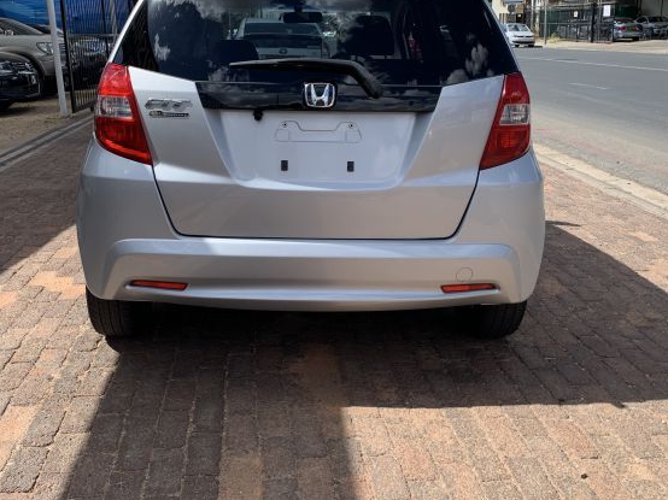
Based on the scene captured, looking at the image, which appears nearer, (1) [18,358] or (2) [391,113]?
(2) [391,113]

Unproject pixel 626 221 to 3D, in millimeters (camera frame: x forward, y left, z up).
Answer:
(6203, -2243, 225)

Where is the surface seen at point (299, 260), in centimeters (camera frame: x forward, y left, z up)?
(304, 13, -4)

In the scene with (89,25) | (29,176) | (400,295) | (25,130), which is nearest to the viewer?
(400,295)

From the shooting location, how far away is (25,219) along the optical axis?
618 cm

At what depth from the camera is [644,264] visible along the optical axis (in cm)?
512

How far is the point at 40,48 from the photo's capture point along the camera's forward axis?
16.1 m

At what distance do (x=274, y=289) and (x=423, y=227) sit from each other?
2.06 feet

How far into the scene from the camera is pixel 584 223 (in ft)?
20.0

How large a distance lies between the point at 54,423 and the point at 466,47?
2.20 metres

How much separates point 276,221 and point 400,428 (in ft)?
3.03

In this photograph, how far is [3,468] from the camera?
2.78m

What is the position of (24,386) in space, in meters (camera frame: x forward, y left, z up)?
(3.39, 1.32, -0.58)

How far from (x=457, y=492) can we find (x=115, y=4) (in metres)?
17.5

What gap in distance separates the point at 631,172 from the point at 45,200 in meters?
5.73

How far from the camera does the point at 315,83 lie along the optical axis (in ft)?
9.87

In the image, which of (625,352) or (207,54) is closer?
(207,54)

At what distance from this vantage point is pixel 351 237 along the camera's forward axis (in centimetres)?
308

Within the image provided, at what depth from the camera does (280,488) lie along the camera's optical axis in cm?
268

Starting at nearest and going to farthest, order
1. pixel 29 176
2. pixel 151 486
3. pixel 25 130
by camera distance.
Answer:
pixel 151 486 < pixel 29 176 < pixel 25 130

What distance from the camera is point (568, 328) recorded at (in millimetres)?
4083

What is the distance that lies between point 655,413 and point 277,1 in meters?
2.25

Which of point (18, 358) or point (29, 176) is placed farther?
point (29, 176)
